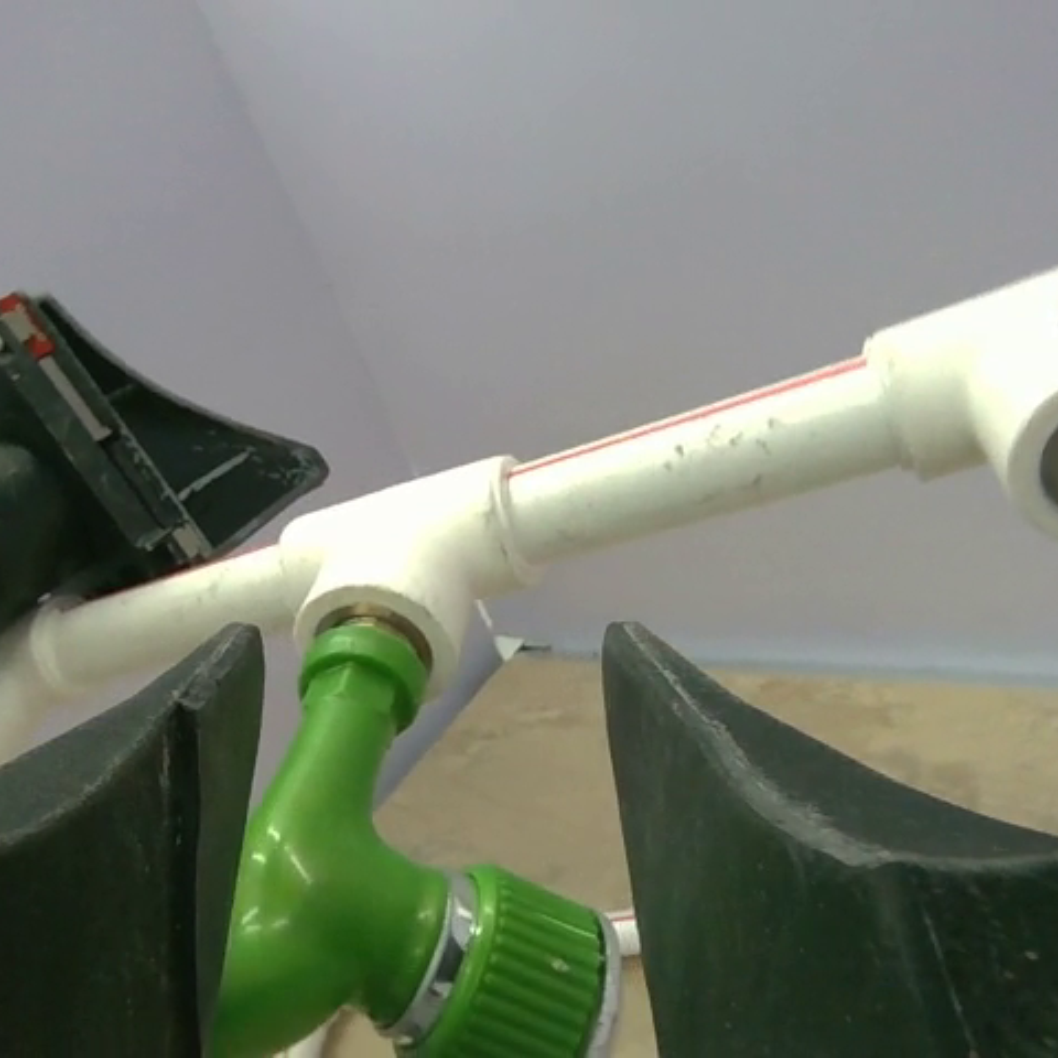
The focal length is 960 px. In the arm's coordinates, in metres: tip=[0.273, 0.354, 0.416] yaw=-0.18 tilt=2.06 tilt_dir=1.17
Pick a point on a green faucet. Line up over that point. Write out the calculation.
Green faucet: pixel (474, 959)
Spot straight below the gripper: (546, 882)
Offset right in the image ≈ -0.012 m
Offset up in the image ≈ -0.016 m
Image right, in the arm's axes = (cos(yaw), sin(yaw)) = (cos(-0.18), sin(-0.18)) = (0.984, -0.179)
Image up, in the arm's axes = (-sin(yaw), cos(yaw)) = (0.179, 0.984)
Move = offset right · image right + offset up · image up = -0.012 · (0.984, -0.179) + (-0.016) · (0.179, 0.984) = (-0.015, -0.014) m
Goal = tip + move = (0.273, 0.354) + (-0.015, -0.014) = (0.258, 0.340) m
Distance to move = √((-0.015)² + (-0.014)²) = 0.021 m
Lined up before moving (within 0.02 m)? 0.021 ≥ 0.02, so no
